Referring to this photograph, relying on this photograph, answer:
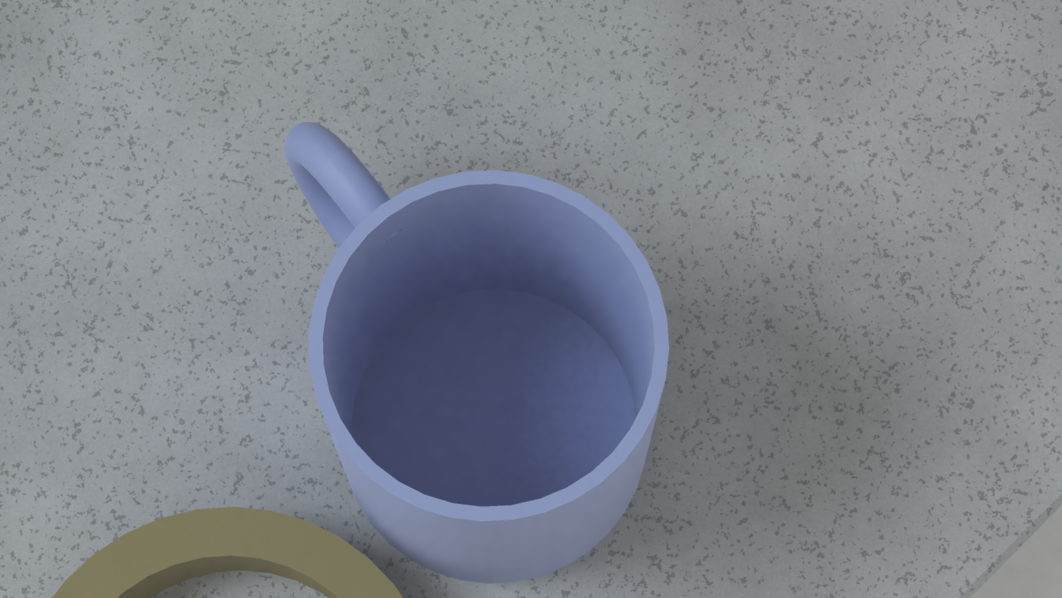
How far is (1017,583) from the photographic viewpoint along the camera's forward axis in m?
1.417

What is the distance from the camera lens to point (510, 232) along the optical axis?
0.558m

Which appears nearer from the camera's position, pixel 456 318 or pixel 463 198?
pixel 463 198

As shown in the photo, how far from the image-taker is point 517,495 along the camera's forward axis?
1.953 ft

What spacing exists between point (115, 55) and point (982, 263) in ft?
0.735

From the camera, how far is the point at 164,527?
0.573m

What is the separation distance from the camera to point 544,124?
2.044ft

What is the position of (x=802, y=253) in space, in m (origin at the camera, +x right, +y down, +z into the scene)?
(0.067, -0.011, 0.615)

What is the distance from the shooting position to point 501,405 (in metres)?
0.601

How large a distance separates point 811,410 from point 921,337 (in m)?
0.033

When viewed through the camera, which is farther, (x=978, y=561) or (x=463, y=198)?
(x=978, y=561)

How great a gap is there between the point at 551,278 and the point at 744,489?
0.232 ft

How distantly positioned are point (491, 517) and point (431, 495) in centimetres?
9.1

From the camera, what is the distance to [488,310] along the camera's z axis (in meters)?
0.607

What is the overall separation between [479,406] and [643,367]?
59mm

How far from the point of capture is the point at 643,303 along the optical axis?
1.726ft

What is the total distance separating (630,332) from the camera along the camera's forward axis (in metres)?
0.563

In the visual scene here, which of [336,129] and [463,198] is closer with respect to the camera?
[463,198]

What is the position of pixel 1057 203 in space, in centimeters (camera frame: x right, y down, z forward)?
(13.1, -2.4, 61.8)

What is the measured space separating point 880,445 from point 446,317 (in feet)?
0.362

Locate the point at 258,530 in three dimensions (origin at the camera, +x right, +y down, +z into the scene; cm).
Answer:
(-6.3, 5.3, 57.3)
